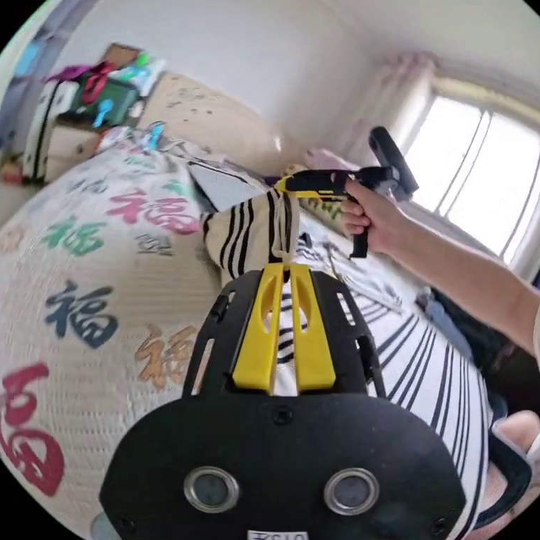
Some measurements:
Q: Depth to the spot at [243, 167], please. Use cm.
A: Roughly 222.6 cm
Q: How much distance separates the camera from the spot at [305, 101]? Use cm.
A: Roughly 205.3 cm
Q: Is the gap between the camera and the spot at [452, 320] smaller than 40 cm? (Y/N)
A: N
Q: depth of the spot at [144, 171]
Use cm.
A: Roughly 72.6 cm
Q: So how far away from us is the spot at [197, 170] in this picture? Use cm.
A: Roughly 114.9 cm
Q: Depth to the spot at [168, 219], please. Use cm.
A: Roughly 47.3 cm
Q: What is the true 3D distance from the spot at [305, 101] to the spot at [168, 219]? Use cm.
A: Roughly 275.1 cm
